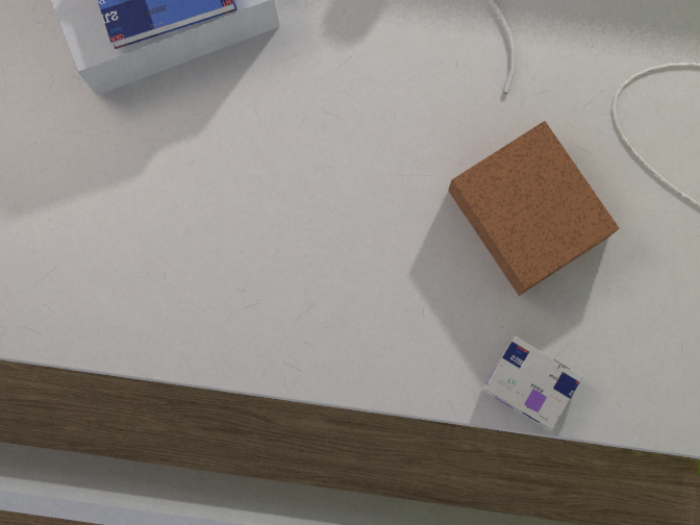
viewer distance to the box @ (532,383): 1.25 meters
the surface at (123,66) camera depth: 1.29 meters
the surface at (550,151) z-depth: 1.27 meters
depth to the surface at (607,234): 1.25 meters
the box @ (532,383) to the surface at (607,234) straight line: 0.19 meters
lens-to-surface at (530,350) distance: 1.26 meters
